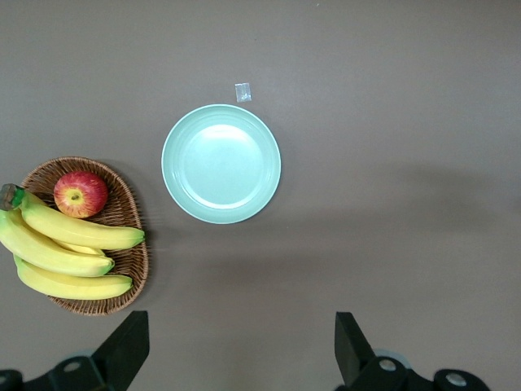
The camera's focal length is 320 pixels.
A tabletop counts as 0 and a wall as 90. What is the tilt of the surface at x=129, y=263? roughly 14°
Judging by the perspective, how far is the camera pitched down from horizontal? roughly 82°
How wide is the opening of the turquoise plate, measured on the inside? roughly 0.186 m
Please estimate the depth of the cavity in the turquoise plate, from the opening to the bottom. roughly 0.017 m
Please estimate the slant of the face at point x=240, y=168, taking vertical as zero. roughly 89°
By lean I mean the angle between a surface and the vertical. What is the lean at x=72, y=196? roughly 77°
